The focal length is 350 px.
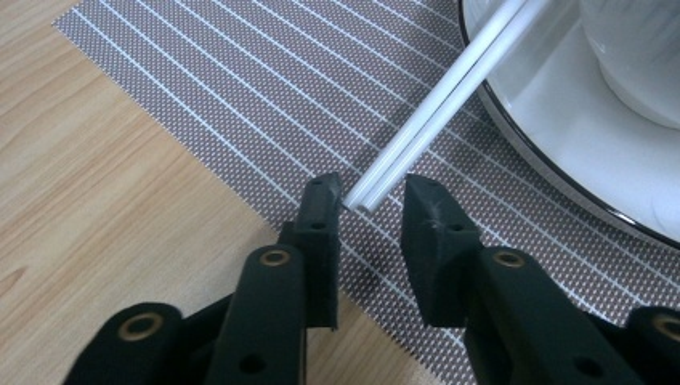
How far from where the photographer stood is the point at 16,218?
135 mm

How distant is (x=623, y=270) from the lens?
120 mm

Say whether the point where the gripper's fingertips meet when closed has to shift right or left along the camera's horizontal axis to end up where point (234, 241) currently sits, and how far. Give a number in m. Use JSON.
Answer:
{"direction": "left", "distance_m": 0.049}

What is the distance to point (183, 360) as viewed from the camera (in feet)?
0.20

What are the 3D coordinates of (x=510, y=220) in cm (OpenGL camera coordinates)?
(6.3, -1.0, -12.7)

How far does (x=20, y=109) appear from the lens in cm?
15.4

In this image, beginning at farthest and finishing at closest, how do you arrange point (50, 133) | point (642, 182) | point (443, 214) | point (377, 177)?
point (50, 133), point (642, 182), point (377, 177), point (443, 214)

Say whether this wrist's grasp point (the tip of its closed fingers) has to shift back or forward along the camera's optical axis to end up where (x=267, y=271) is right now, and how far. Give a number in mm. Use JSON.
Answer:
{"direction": "back", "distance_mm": 46}

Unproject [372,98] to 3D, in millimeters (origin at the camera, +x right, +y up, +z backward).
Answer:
(15, 40, -149)

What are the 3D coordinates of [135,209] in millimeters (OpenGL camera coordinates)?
(-79, -6, -134)

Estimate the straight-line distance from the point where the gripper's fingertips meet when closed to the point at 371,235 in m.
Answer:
0.02

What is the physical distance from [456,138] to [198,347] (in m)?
0.12

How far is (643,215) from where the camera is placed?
0.11 m

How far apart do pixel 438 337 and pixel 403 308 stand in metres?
0.01

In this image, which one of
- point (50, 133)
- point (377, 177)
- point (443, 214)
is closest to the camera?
point (443, 214)

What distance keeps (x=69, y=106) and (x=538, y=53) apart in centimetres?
20.3

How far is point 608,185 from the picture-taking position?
4.81 inches

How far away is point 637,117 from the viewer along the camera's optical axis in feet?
0.43

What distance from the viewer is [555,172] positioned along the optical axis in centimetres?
10.0

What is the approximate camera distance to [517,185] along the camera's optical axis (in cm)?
13.2

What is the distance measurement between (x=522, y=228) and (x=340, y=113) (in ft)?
0.27

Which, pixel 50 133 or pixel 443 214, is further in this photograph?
pixel 50 133

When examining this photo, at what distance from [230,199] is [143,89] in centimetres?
7.1

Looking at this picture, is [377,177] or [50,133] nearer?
[377,177]

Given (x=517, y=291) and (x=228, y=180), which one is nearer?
(x=517, y=291)

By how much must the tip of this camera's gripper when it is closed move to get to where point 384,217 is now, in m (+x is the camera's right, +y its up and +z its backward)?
(0.006, -0.002, -0.017)

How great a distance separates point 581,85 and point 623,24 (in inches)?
1.69
